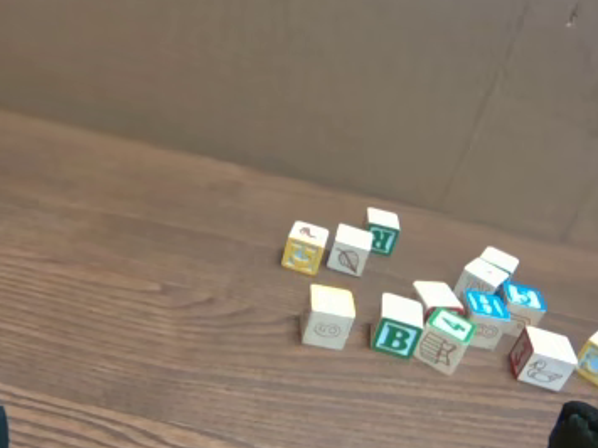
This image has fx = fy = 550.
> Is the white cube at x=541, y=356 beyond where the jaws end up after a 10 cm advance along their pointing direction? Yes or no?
Yes
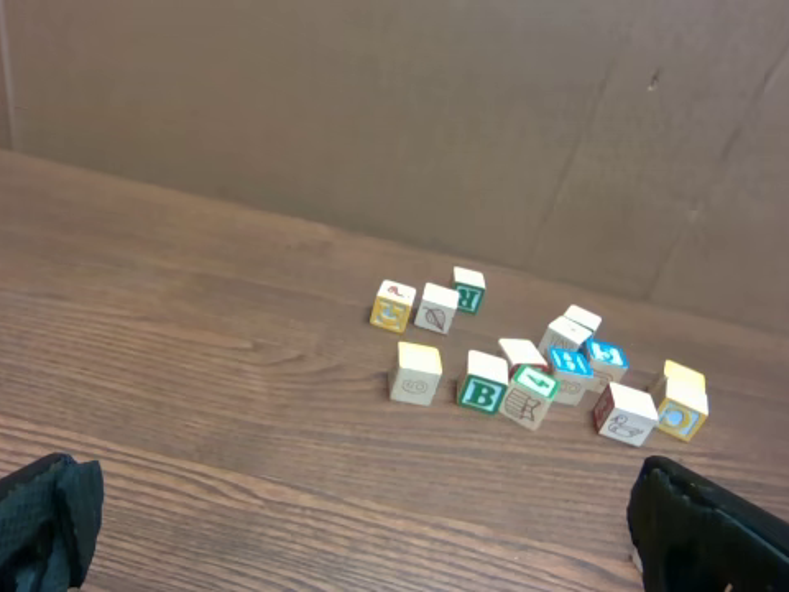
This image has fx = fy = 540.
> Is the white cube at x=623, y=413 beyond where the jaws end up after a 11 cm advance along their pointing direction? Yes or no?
Yes
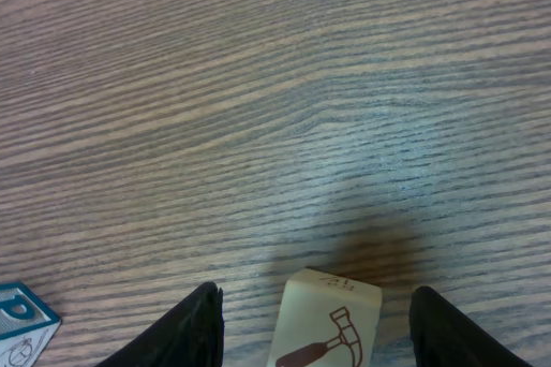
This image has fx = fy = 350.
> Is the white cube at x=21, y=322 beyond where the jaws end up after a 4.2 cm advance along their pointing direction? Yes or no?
No
